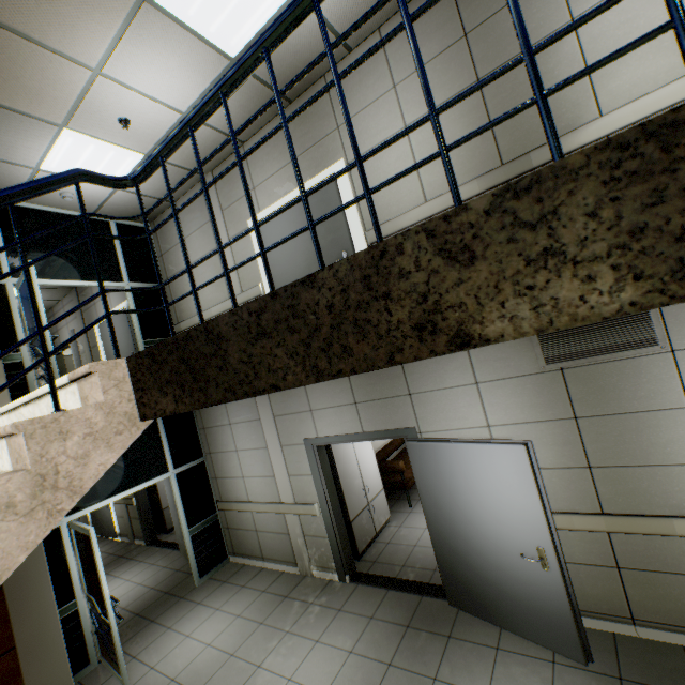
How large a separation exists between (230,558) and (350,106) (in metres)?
7.79

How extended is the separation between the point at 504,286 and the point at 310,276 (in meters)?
0.49

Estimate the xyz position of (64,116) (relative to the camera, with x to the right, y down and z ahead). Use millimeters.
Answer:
(-3244, -2644, 4000)

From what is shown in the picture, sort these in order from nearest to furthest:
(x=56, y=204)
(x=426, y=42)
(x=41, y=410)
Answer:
(x=41, y=410)
(x=426, y=42)
(x=56, y=204)

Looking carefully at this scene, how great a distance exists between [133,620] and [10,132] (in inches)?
281

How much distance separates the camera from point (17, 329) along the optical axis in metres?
4.87

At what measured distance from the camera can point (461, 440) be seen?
370cm

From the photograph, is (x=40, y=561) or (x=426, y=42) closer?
(x=40, y=561)

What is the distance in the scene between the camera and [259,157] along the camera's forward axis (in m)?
5.14

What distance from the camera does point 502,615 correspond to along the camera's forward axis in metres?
3.62

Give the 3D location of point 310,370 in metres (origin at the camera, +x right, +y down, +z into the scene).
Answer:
(-0.09, 0.08, 0.99)

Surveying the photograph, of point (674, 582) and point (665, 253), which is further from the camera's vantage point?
point (674, 582)

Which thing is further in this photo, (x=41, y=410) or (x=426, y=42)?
(x=426, y=42)

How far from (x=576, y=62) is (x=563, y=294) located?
3770mm

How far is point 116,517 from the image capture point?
9.20m

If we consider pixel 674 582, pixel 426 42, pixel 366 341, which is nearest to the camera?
pixel 366 341

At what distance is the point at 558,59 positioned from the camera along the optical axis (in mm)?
3102

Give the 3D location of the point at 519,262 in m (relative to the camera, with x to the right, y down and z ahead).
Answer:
(0.35, -0.16, 0.67)

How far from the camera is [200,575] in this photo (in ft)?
20.1

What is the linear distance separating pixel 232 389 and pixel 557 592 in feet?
12.2

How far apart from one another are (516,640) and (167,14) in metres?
7.05

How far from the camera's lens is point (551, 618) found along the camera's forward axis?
322cm

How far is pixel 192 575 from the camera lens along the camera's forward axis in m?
6.44
